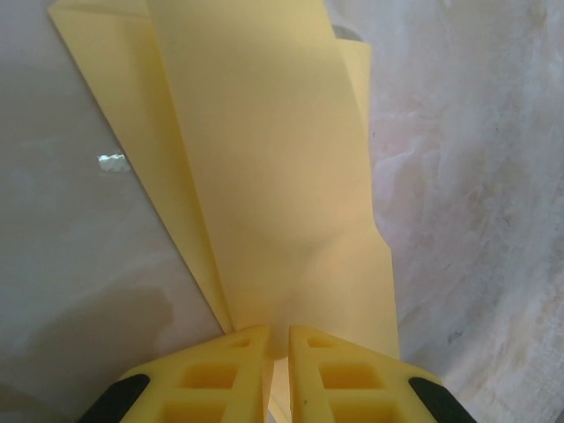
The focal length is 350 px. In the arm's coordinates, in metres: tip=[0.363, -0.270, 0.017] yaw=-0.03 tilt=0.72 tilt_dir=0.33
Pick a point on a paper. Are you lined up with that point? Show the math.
Paper: at (265, 211)
Spot straight below the gripper: (279, 340)
Offset right in the image ≈ -0.006 m
Offset up in the image ≈ 0.037 m
Image right, in the arm's axes = (cos(yaw), sin(yaw)) = (cos(-0.03), sin(-0.03)) = (1.000, -0.030)
Image up, in the arm's axes = (-sin(yaw), cos(yaw)) = (0.030, 1.000)
Move = offset right × image right + offset up × image up = -0.006 × (1.000, -0.030) + 0.037 × (0.030, 1.000) = (-0.005, 0.037) m
New position = tip + move = (0.363, -0.270) + (-0.005, 0.037) = (0.358, -0.233) m
Distance to move = √((-0.005)² + 0.037²) = 0.037 m
Lined up (within 0.02 m)? 0.037 ≥ 0.02, so no
